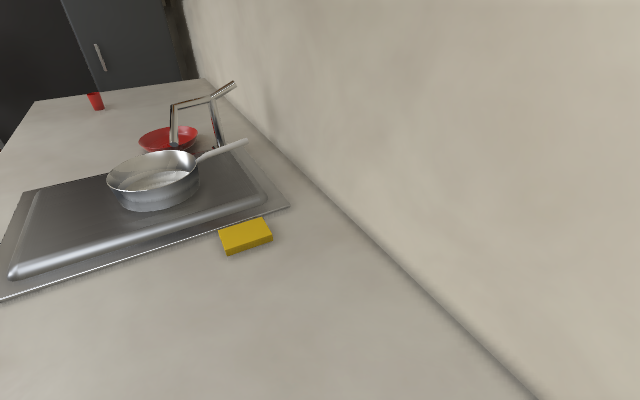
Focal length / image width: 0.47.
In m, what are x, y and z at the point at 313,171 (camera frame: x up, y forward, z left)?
(0.100, 1.082, 0.023)

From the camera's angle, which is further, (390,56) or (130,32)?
(130,32)

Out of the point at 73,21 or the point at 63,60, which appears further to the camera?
the point at 63,60

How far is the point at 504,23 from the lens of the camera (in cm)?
39.9

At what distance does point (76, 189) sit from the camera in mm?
1031

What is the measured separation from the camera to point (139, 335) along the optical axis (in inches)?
25.10

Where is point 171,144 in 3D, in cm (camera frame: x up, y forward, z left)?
(18.5, 103.0, 49.4)

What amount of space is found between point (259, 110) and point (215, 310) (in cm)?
98.8

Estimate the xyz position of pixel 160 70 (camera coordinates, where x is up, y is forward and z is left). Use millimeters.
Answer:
(1011, 2418, 1245)

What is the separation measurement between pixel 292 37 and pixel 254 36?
356 millimetres

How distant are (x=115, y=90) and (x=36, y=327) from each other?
200.9 cm

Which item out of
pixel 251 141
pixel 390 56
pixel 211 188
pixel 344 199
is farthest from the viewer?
pixel 251 141

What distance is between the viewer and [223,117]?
167.9 centimetres

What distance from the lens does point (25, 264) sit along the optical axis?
75.9 cm

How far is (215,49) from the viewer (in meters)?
1.823

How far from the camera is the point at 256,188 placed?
1.018 m

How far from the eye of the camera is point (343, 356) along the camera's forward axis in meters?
0.593

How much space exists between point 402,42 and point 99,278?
0.867m

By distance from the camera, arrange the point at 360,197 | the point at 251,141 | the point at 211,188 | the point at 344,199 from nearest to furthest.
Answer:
the point at 360,197 < the point at 344,199 < the point at 211,188 < the point at 251,141

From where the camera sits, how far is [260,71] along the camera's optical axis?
125.6 centimetres

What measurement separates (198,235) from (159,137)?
768 millimetres

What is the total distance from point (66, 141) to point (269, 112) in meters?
0.996

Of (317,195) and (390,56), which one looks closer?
(390,56)
